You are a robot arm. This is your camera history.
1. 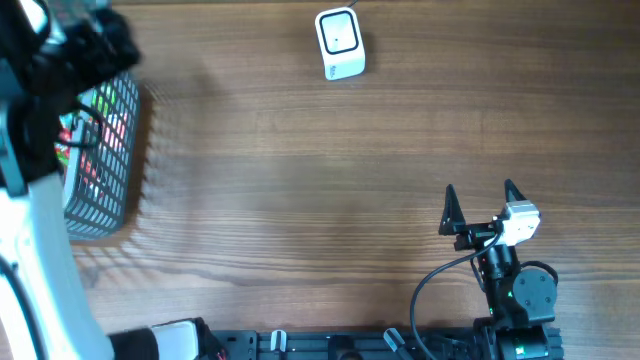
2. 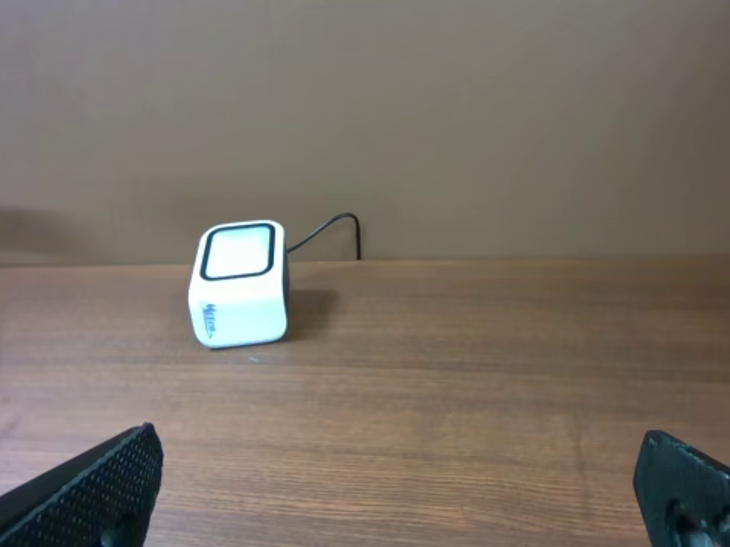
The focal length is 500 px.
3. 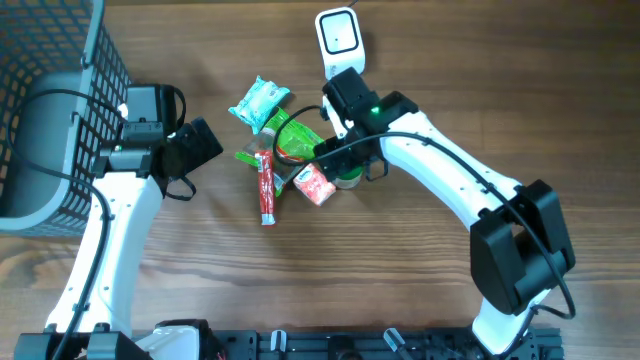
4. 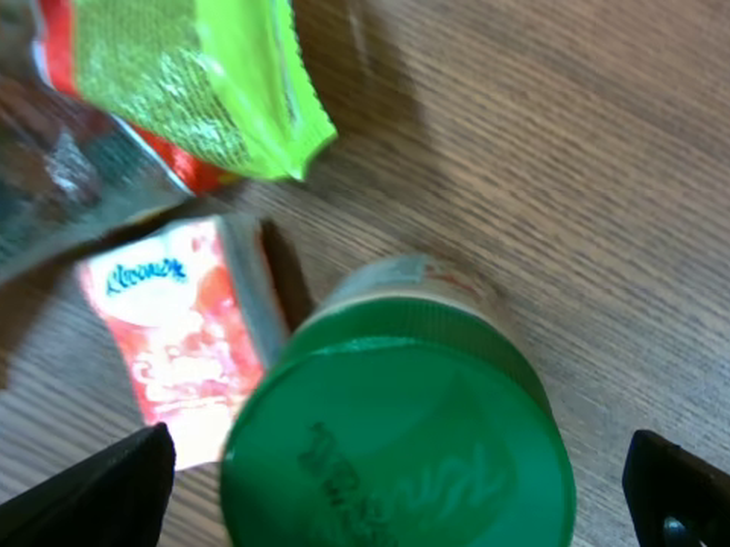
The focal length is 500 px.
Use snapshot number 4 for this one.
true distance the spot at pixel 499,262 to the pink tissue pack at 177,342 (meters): 0.103
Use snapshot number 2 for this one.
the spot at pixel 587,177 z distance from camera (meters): 0.550
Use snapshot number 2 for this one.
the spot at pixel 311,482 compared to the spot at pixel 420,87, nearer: spot at pixel 311,482
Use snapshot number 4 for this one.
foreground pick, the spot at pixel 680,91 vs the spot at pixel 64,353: spot at pixel 680,91
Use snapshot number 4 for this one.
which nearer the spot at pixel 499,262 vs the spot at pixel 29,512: spot at pixel 29,512
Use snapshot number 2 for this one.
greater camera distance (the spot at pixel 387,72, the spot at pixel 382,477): spot at pixel 387,72
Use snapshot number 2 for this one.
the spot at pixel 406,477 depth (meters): 0.321
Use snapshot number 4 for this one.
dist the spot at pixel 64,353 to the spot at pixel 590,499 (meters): 0.201
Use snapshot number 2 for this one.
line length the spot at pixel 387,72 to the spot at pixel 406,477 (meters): 0.414
